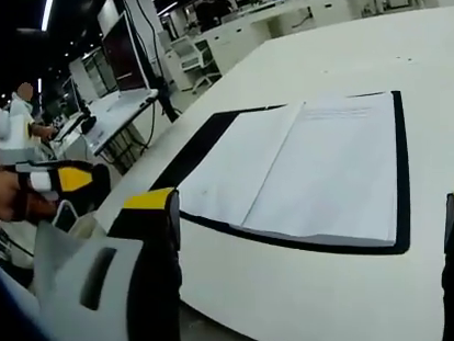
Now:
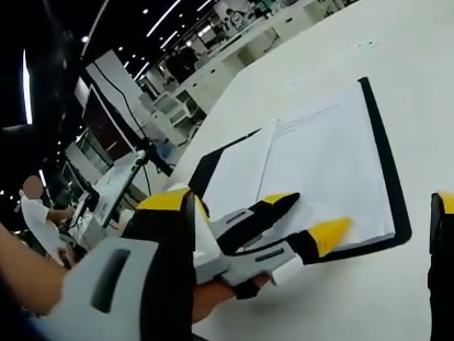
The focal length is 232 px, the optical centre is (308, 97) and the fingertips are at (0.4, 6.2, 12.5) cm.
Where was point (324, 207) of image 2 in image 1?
[334, 203]
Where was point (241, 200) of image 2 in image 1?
[251, 169]
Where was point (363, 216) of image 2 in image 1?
[370, 219]
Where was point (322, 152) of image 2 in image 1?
[344, 150]
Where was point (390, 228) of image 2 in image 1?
[392, 237]
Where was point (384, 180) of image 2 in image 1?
[396, 192]
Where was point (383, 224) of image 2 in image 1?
[386, 231]
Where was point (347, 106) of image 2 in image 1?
[377, 113]
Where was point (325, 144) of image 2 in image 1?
[348, 142]
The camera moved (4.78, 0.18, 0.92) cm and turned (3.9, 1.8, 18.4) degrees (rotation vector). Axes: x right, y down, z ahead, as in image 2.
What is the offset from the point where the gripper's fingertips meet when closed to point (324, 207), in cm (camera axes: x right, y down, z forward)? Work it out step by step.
In image 1: (334, 203)
Lens distortion: too large to triangulate
Depth by eye ≈ 24.0 cm
Right of the camera ≈ 1.8 cm
Down from the camera ≈ 12.5 cm
From the fingertips = (right, down, depth) − fingertips = (1.8, 12.5, 24.0) − (0.4, 6.2, 12.5) = (1.4, 6.3, 11.5) cm
If I closed now, would that point be between the fingertips? no
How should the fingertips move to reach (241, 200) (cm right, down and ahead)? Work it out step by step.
In image 1: (251, 169)
Lens distortion: too large to triangulate
Depth by eye ≈ 33.6 cm
Right of the camera ≈ -10.7 cm
Down from the camera ≈ 16.5 cm
From the fingertips = (right, down, depth) − fingertips = (-10.7, 16.5, 33.6) − (0.4, 6.2, 12.5) = (-11.1, 10.3, 21.1) cm
If I closed now, would that point be between the fingertips? no
